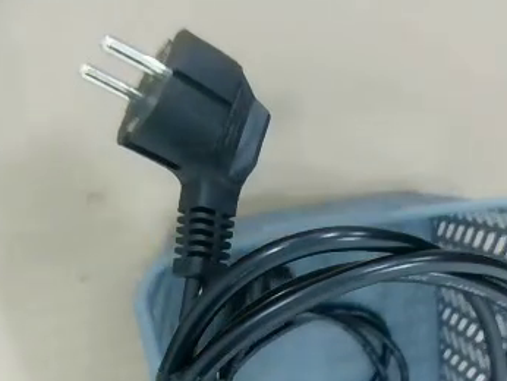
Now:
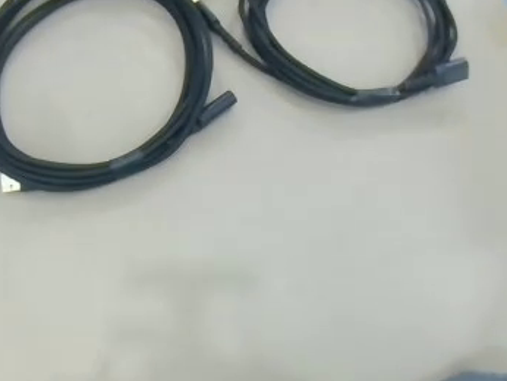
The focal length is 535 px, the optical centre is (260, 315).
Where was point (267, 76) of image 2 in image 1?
out of view
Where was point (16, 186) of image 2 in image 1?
out of view
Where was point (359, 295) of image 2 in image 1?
[320, 85]
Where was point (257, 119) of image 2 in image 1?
out of view
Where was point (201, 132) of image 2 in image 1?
out of view
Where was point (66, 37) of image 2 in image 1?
out of view
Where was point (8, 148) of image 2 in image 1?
out of view
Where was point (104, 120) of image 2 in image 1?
out of view
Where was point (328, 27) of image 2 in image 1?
out of view
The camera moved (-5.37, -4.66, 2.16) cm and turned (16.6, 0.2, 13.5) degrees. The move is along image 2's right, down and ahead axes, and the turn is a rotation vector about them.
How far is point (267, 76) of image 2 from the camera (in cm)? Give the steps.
In image 1: out of view, so can't triangulate
Depth by eye ~ 34.7 cm
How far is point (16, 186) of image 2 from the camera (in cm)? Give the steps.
In image 1: out of view, so can't triangulate
Depth by eye ~ 30.8 cm
